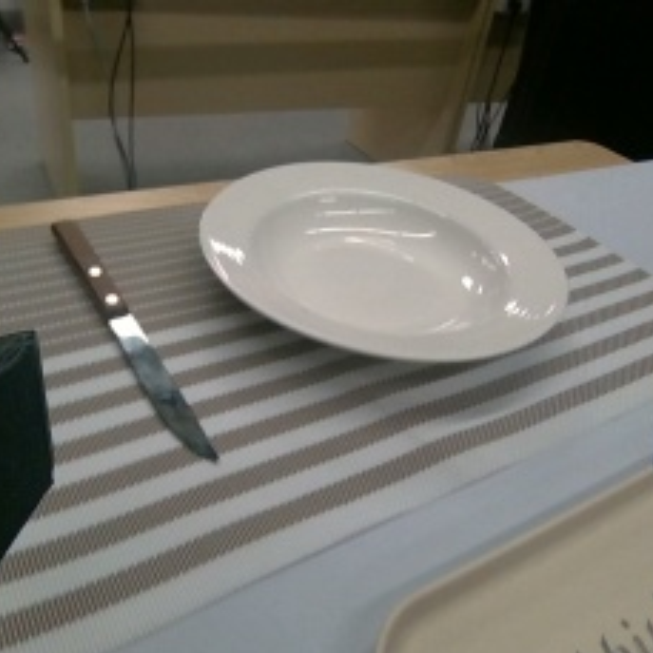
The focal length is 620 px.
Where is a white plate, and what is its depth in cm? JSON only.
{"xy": [374, 258], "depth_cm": 40.1}
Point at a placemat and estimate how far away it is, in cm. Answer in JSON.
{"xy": [352, 434], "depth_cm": 28.8}
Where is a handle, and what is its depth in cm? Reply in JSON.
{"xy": [75, 246], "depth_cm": 36.9}
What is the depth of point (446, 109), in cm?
187.0
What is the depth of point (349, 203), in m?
0.428
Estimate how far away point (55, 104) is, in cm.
145.5
